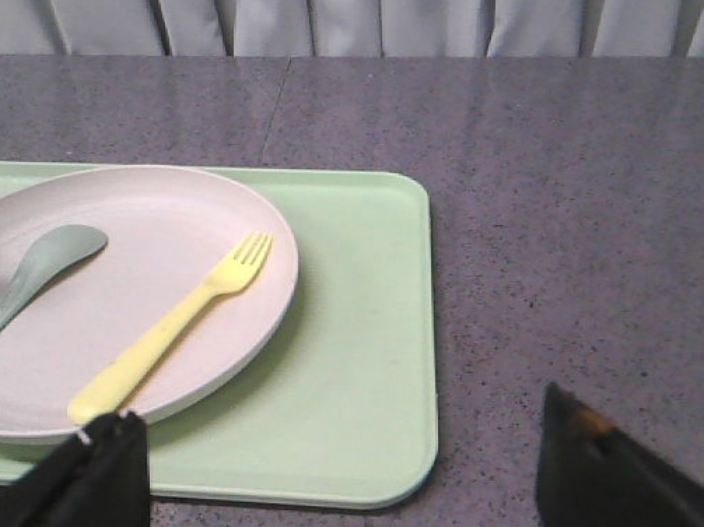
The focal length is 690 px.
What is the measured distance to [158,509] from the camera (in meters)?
0.303

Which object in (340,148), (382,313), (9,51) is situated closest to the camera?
(382,313)

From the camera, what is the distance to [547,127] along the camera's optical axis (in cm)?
57.3

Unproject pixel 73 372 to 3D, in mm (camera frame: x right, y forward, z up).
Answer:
(-148, 363, -58)

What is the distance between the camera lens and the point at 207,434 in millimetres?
332

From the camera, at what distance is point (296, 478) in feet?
1.025

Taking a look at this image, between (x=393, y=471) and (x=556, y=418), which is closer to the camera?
(x=556, y=418)

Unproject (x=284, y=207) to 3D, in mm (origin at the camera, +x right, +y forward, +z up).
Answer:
(-47, 484, 39)

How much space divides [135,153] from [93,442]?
0.483 metres

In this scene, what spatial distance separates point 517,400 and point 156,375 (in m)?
0.187

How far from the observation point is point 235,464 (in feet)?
1.045

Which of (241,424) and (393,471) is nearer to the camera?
(393,471)

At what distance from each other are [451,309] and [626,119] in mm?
285

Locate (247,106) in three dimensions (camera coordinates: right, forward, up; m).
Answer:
(-0.093, 0.610, 0.139)

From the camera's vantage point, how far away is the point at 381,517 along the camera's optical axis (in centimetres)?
30.0

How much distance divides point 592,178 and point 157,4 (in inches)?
17.77

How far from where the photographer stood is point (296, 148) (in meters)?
0.552

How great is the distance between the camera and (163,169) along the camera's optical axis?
0.465 m

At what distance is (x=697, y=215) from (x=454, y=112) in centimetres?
21.2

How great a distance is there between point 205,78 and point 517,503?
1.628 ft

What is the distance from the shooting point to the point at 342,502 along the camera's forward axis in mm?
299

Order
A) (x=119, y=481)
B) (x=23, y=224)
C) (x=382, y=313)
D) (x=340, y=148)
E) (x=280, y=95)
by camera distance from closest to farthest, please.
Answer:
(x=119, y=481)
(x=382, y=313)
(x=23, y=224)
(x=340, y=148)
(x=280, y=95)

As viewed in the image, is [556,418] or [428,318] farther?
[428,318]
